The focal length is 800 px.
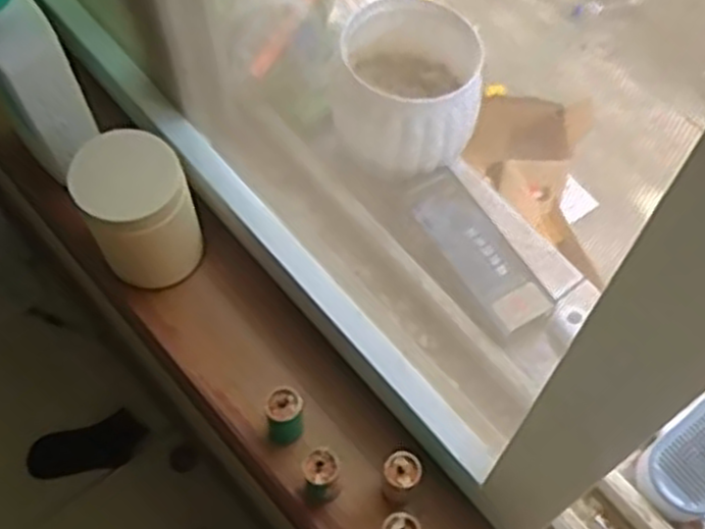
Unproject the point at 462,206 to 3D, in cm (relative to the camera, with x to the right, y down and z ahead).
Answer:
(8.6, -4.4, 61.6)

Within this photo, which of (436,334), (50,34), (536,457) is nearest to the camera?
(536,457)

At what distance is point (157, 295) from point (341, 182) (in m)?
0.165

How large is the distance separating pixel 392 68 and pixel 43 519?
43.82 inches

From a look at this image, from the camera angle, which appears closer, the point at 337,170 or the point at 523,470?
the point at 523,470

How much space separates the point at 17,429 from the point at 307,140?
4.139 feet

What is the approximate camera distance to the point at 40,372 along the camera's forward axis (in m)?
1.639

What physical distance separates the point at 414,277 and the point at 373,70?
0.175m

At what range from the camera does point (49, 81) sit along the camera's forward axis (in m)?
0.555

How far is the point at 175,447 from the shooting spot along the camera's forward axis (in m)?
1.418

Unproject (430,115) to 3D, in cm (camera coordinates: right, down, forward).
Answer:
(5.7, -10.6, 58.2)

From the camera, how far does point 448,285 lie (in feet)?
1.941

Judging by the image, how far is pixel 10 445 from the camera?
1649 millimetres

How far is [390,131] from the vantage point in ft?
1.933

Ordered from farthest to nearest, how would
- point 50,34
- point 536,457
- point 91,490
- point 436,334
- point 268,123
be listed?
point 91,490 > point 268,123 > point 436,334 > point 50,34 > point 536,457

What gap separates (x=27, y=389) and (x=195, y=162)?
1.232m

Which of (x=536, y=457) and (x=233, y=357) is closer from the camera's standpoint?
(x=536, y=457)

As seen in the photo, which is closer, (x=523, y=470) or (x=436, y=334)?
(x=523, y=470)

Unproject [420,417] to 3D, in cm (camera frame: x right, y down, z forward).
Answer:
(4.6, 10.1, 51.7)

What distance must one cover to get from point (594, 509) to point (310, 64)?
15.81 inches

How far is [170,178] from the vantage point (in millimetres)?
531

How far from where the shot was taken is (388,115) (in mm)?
581

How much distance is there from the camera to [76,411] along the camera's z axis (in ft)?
5.435
